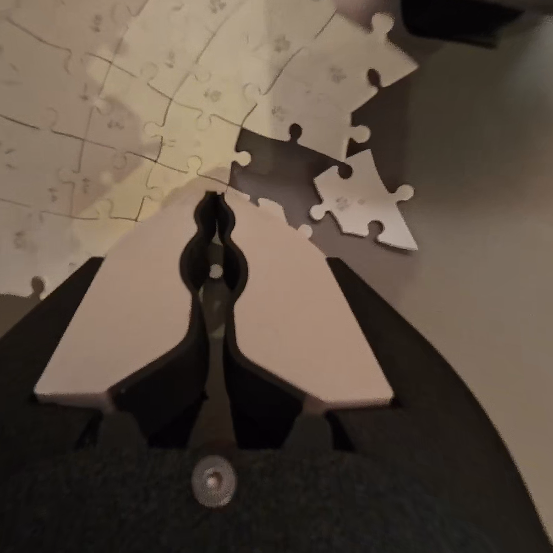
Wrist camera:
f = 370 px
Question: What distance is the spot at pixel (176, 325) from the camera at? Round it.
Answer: roughly 3 in

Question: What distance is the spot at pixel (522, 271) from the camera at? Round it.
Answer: roughly 6 in

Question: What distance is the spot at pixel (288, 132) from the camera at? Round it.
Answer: roughly 5 in

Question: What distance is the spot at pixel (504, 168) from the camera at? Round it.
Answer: roughly 6 in

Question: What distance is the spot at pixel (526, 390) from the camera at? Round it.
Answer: roughly 6 in

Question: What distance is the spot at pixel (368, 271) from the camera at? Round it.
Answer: roughly 6 in

